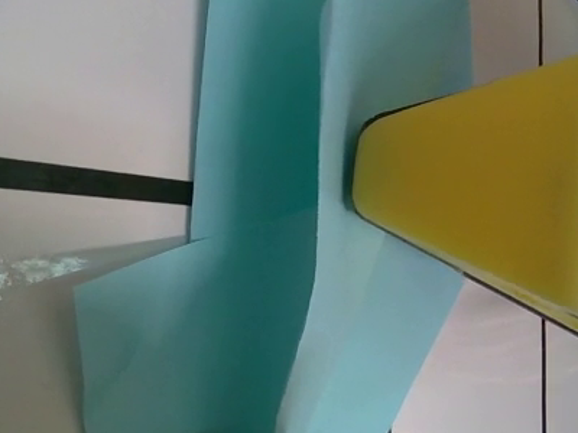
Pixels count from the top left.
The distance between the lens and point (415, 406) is 0.142 metres.
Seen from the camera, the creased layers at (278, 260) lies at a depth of 0.105 metres.
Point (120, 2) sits 0.088 metres from the camera.
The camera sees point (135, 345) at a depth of 0.084 metres.
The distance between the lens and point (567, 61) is 0.076 metres.
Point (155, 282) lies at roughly 0.088 metres from the camera.
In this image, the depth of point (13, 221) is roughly 0.073 metres.
